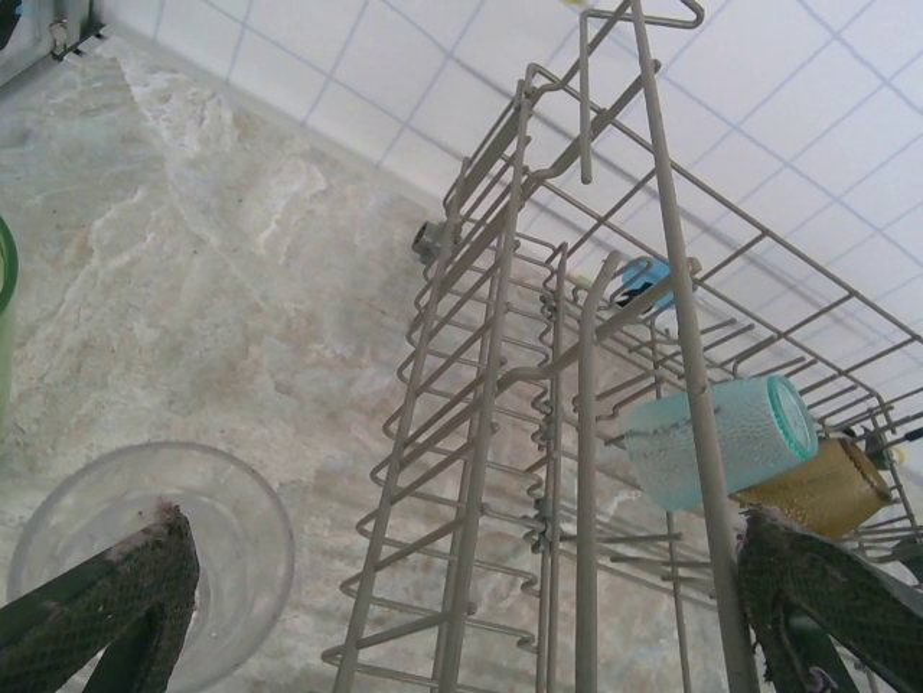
How far must the arm move sideways so the gripper is aligned with the rack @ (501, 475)? Right: 26 millimetres
How far does the rack lie from the point of view of this shot? Roughly 390 millimetres
